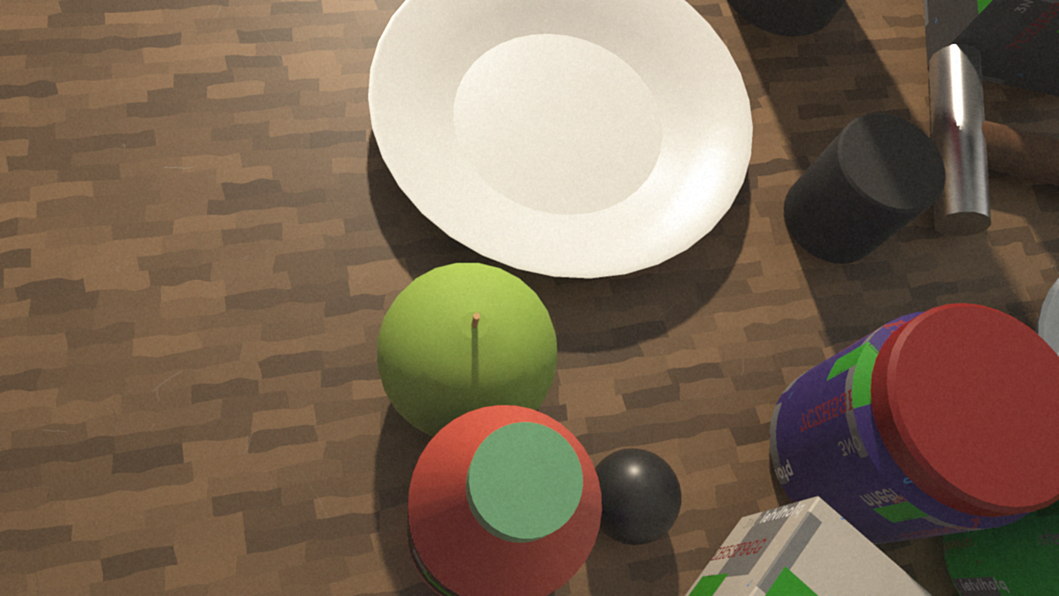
Euclidean the hammer seen at (976, 144)–the cylinder seen at (864, 188): 112 millimetres
pixel (408, 181) depth estimate: 372 millimetres
extra camera distance the hammer seen at (976, 144) compared to the cylinder seen at (864, 188): 63 millimetres
